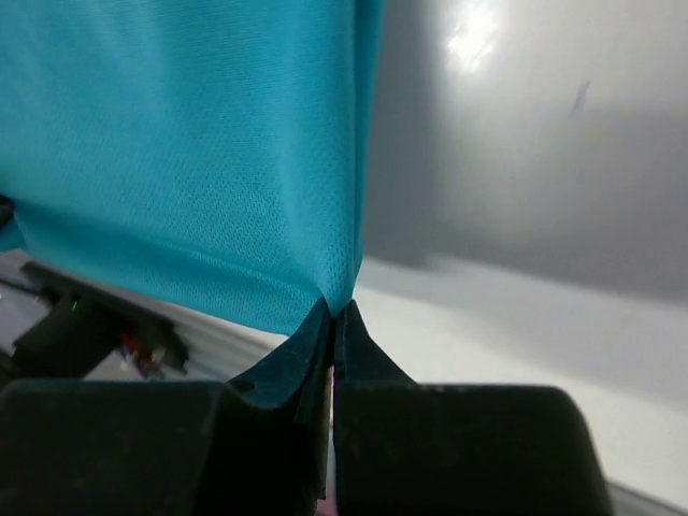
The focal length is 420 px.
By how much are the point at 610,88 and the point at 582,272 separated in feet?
0.194

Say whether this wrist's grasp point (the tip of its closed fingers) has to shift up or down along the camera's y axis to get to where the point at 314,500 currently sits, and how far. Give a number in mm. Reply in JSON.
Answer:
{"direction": "down", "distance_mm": 27}

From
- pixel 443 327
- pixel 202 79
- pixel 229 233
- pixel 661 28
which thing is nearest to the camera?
pixel 661 28

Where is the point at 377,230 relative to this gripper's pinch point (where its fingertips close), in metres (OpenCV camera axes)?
(0.015, -0.028, 0.017)

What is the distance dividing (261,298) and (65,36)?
0.116 m

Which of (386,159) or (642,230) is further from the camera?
(386,159)

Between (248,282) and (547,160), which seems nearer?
(547,160)

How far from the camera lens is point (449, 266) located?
160 millimetres

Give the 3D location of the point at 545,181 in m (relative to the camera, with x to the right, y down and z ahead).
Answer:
(0.056, -0.022, 0.122)

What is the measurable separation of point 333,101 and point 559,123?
59mm

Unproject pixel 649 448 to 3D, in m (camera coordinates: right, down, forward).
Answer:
(0.123, 0.080, 0.173)

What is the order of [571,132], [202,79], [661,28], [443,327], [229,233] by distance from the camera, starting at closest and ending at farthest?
[661,28] < [571,132] < [202,79] < [229,233] < [443,327]

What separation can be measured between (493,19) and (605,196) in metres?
0.056

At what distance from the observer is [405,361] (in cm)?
21.6

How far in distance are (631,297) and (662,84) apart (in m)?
0.067

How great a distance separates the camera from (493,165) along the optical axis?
0.126m

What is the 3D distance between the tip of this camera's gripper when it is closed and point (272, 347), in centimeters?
14.5

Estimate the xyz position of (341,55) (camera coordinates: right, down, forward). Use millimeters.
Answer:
(-3, -51, 107)

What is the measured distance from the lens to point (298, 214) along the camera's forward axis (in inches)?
5.29

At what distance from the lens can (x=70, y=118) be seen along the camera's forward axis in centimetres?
16.5

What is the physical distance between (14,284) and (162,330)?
0.859 feet

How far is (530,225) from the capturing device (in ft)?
0.436

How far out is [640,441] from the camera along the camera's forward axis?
17.3 cm

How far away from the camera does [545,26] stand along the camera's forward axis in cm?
9.7

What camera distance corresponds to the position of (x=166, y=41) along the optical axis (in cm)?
13.0

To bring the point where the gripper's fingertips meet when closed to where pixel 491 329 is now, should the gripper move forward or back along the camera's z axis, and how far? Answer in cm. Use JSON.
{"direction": "forward", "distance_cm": 2.2}

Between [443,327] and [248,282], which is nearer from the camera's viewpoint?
[248,282]
